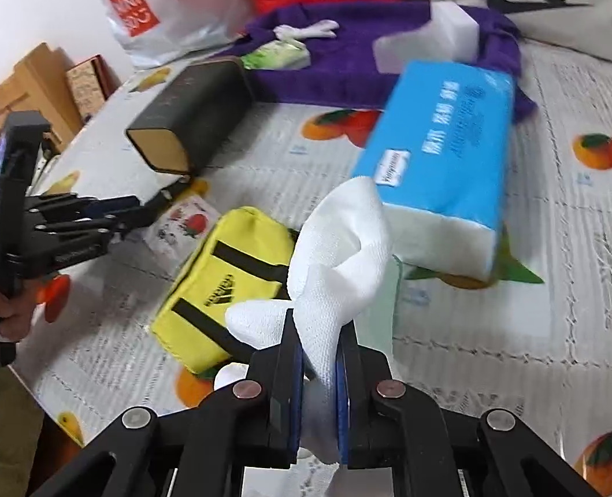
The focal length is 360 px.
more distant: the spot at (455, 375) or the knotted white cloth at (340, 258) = spot at (455, 375)
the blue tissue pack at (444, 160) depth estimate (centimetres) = 18.2
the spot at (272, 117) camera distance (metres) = 0.351
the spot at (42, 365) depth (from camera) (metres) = 0.249
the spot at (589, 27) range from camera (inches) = 10.5
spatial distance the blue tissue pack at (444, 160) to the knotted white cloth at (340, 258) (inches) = 3.8
